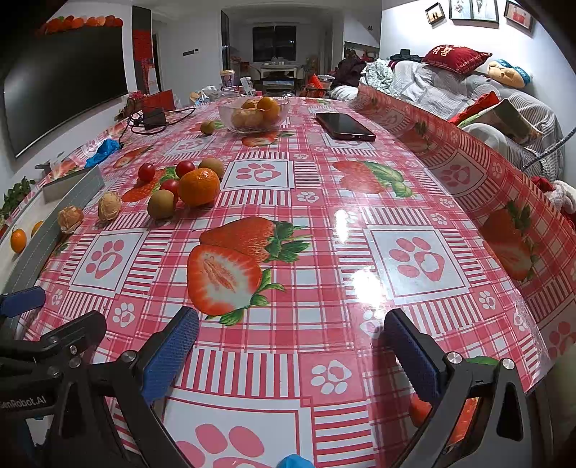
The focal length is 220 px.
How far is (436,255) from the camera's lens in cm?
14.5

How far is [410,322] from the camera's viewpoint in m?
0.087

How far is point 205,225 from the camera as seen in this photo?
0.545 ft

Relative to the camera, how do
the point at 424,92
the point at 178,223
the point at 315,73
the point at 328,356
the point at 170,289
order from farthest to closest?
the point at 315,73, the point at 424,92, the point at 178,223, the point at 170,289, the point at 328,356

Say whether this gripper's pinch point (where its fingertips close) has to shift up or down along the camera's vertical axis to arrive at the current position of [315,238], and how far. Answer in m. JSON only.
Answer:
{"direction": "up", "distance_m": 0.042}

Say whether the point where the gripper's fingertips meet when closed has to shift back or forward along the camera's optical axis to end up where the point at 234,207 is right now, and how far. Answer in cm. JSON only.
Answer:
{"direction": "forward", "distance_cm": 5.2}

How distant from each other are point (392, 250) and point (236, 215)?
0.404ft

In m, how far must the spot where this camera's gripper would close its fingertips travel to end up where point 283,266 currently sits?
0.026

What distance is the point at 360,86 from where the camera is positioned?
1.728 ft

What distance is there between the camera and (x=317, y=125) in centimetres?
36.7

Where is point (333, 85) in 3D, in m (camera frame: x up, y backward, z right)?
(1.894, -2.085, 0.507)

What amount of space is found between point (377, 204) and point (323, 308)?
0.389 feet

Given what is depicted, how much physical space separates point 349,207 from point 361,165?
0.095m

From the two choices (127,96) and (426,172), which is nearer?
(426,172)

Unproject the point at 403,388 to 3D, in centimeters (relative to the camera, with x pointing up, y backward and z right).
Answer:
(-6.9, -8.1, 5.5)

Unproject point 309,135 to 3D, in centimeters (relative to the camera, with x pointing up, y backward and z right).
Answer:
(17.7, -32.2, 3.1)

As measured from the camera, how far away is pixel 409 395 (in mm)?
78

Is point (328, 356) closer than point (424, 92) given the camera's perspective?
Yes

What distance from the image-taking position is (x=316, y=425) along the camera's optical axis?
2.85 inches

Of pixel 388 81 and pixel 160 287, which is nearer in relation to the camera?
pixel 160 287

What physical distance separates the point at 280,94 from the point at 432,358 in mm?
1011

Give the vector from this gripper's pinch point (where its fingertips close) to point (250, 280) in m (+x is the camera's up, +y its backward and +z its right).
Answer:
(0.016, -0.002, -0.025)

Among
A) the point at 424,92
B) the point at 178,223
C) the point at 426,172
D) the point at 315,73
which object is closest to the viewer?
the point at 178,223

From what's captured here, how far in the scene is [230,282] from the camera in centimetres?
12.9

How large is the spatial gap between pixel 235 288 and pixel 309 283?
4.3 cm

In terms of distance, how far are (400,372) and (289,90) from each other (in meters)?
1.014

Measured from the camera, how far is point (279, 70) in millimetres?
4162
